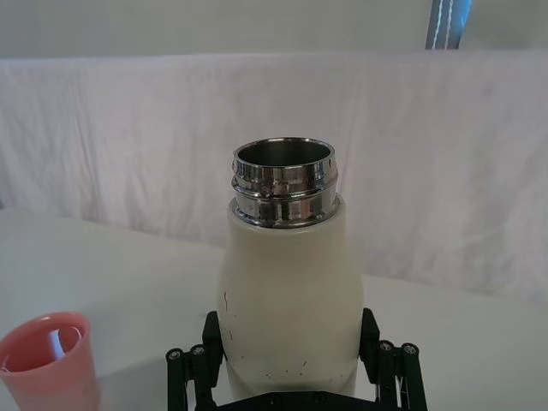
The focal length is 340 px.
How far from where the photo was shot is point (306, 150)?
0.492ft

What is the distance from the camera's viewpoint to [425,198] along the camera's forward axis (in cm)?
50.0

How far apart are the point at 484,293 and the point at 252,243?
1.745 feet

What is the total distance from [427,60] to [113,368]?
522 mm

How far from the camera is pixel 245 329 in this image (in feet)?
0.465

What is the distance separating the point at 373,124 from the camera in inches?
19.08

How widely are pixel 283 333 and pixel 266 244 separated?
39mm

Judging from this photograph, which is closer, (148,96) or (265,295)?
(265,295)

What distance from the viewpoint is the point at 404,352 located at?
0.484ft

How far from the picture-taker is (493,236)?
0.491 meters

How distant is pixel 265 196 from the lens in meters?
0.124

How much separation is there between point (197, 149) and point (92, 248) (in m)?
0.248

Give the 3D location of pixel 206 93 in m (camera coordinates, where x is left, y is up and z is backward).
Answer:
(0.116, 0.194, -0.557)

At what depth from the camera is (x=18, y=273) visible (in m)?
0.505

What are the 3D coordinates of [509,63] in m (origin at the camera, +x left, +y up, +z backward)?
(-0.288, 0.183, -0.414)

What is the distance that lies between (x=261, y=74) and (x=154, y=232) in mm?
395

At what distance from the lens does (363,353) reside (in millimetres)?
157

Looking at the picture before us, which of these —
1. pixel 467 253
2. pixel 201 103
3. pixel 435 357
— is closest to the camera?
pixel 435 357

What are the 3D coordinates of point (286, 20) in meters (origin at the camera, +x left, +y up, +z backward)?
(-0.020, 0.400, -0.702)

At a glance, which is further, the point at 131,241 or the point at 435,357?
the point at 131,241

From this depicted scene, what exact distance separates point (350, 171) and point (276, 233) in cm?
41.7

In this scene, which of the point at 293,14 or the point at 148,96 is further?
the point at 293,14

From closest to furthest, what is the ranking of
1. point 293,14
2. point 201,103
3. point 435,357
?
1. point 435,357
2. point 201,103
3. point 293,14
